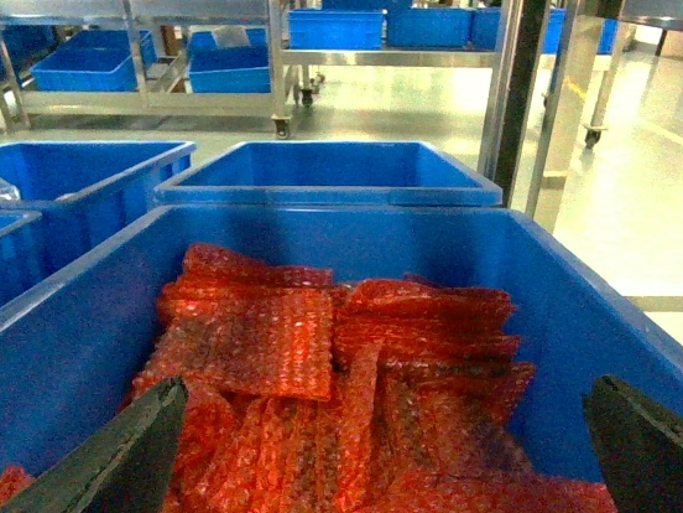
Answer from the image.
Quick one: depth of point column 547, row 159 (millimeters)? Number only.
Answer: 739
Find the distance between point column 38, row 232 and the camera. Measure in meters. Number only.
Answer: 0.470
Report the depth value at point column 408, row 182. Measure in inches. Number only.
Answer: 37.3
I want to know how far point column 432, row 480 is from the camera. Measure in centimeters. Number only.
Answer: 25.6
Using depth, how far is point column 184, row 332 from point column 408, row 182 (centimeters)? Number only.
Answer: 64.0
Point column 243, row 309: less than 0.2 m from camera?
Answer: No
